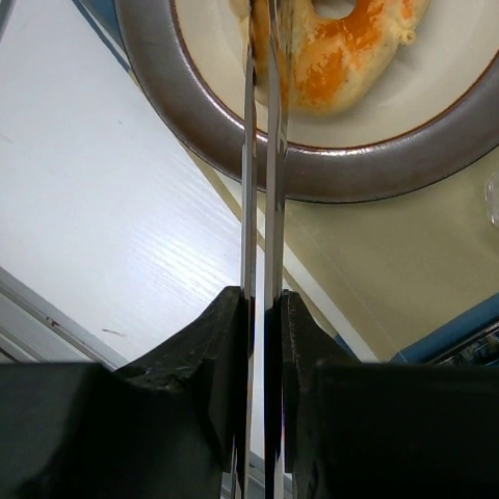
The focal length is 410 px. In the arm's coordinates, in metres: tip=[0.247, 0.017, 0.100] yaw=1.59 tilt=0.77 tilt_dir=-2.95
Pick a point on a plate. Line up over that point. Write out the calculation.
Plate: at (483, 62)
Spot straight below the gripper: (292, 264)
Error right in the picture ≈ 0.092 m
Error up in the picture ≈ 0.099 m
Picture right, in the arm's axes = (cos(yaw), sin(yaw)) = (cos(1.59), sin(1.59)) = (-0.019, 1.000)
Picture up, in the arm's axes = (-sin(yaw), cos(yaw)) = (-1.000, -0.019)
Move = error right · picture right + error up · picture up = 0.092 · (-0.019, 1.000) + 0.099 · (-1.000, -0.019) = (-0.101, 0.090) m
Target = tip + move = (0.247, 0.017) + (-0.101, 0.090) = (0.146, 0.107) m
Distance to move = √((-0.101)² + 0.090²) = 0.135 m
Lined up before moving (within 0.02 m)? 0.135 ≥ 0.02, so no
